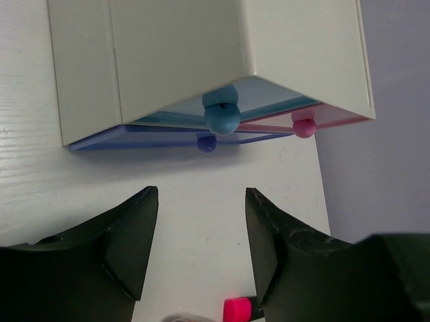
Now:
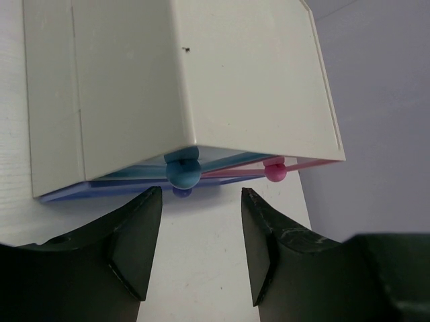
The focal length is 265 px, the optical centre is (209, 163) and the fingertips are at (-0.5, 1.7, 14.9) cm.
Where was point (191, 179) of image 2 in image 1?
[231, 124]
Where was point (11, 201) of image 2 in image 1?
[43, 148]
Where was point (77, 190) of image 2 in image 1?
[111, 136]
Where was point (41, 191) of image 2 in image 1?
[72, 139]
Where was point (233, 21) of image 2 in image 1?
out of view
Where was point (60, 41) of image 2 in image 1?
out of view
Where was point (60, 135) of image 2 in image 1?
[91, 79]
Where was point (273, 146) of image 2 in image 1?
[319, 91]
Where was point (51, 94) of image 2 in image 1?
[79, 36]
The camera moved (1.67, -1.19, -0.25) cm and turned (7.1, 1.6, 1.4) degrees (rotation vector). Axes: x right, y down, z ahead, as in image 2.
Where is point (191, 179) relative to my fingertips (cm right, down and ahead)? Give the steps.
Same point in image 1: (231, 124)
Lens distortion: small
With the camera's turn undone = (231, 124) rotated by (-7.1, -1.6, -1.4) degrees = (223, 157)
Parallax in x = 223 − 191 = 32 px
Pixels from centre = 223 − 209 = 14 px
Depth = (focal length × move right − pixels from centre × move ahead) ÷ parallax = (265 × 1.67 − 14 × (-0.25)) ÷ 32 = (442.55 − (-3.5)) ÷ 32 = 446.05 ÷ 32 = 13.9 cm
Right of the camera = (x − centre x) × depth ÷ focal length = (191 − 209) × 13.9 ÷ 265 = -0.9 cm
Down from the camera = (y − centre y) × depth ÷ focal length = (179 − 163) × 13.9 ÷ 265 = 0.8 cm
From the fingertips = (right, down, depth) − fingertips = (-0.9, 0.8, 13.9) − (-0.5, 1.7, 14.9) = (-0.4, -0.9, -1.0) cm
Is that point where the fingertips would close? maybe
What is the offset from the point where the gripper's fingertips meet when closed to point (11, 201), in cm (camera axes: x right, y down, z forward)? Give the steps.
Same point in image 1: (43, 148)
Lens distortion: small
With the camera's turn undone = (43, 148) rotated by (-7.1, -1.6, -1.4) degrees = (32, 185)
Parallax in x = 32 − 11 = 21 px
Pixels from centre = 32 − 209 = -177 px
Depth = (focal length × move right − pixels from centre × move ahead) ÷ parallax = (265 × 1.67 − (-177) × (-0.25)) ÷ 21 = (442.55 − 44.25) ÷ 21 = 398.3 ÷ 21 = 19.0 cm
Right of the camera ≈ -14.4 cm
Down from the camera ≈ 2.8 cm
From the fingertips = (right, down, depth) − fingertips = (-14.4, 2.8, 19.0) − (-0.5, 1.7, 14.9) = (-13.9, 1.1, 4.1) cm
Is that point where the fingertips would close? no
